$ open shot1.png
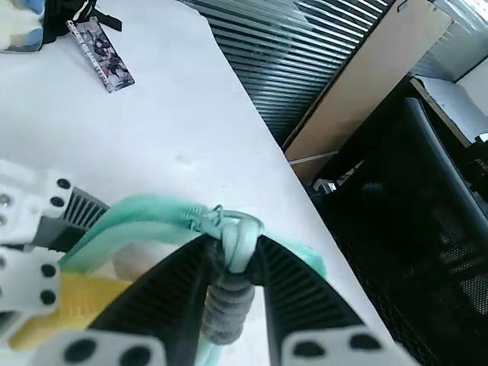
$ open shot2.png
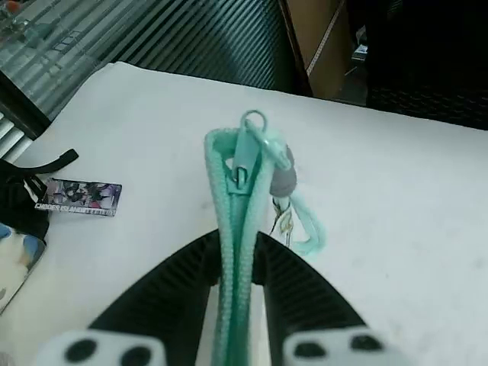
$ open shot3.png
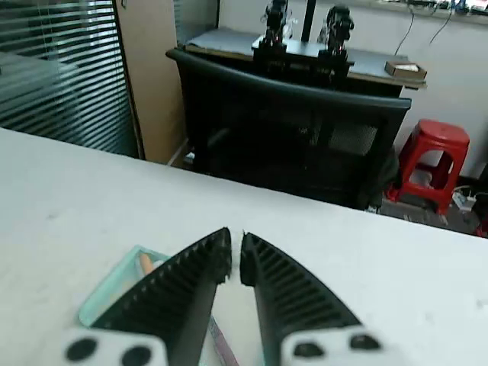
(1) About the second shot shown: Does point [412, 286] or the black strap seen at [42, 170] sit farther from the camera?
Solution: The black strap seen at [42, 170]
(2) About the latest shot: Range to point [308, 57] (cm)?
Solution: Approx. 124.3 cm
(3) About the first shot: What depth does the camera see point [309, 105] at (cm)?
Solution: Approx. 124.0 cm
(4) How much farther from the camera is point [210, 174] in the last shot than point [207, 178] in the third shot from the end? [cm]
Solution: 36.1 cm
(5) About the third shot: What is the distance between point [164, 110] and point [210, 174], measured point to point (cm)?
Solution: Approx. 66.2 cm
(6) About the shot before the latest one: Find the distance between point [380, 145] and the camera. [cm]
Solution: Approx. 42.2 cm
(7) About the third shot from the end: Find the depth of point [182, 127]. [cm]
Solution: Approx. 50.5 cm
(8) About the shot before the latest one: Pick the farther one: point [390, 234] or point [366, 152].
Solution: Point [366, 152]
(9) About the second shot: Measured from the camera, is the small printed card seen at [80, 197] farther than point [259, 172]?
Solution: Yes
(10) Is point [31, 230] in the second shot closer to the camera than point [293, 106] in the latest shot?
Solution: Yes
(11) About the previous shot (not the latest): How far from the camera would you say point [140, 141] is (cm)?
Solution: Approx. 53.0 cm
